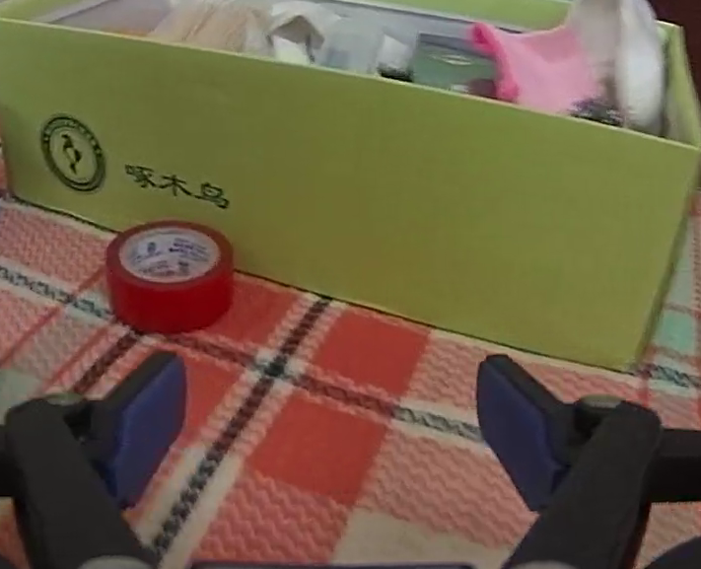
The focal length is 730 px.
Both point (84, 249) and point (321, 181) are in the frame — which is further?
point (84, 249)

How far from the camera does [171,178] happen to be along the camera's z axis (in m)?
0.269

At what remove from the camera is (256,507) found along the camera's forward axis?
0.190 metres

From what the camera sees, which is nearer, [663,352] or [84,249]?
[663,352]

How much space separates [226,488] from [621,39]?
8.81 inches

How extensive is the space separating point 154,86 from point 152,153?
1.10 inches

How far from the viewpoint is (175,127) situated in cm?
25.5

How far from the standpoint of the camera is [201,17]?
0.320 meters

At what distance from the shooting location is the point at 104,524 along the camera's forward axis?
68mm

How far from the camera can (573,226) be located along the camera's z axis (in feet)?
0.725

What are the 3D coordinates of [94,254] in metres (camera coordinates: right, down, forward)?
(-0.102, -0.010, 0.282)

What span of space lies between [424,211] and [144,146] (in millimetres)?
109

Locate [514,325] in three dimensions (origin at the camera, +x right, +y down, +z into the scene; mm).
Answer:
(57, 15, 251)

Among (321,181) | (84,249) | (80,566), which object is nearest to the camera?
(80,566)

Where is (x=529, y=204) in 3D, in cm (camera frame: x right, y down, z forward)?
(5.6, -2.4, 22.2)

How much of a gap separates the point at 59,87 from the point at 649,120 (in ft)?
0.760

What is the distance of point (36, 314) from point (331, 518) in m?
0.132

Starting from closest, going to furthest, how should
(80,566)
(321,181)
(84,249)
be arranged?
(80,566), (321,181), (84,249)

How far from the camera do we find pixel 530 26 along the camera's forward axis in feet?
1.104

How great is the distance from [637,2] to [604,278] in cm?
12.8

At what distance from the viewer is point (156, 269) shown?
0.811ft

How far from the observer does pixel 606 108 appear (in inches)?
11.09
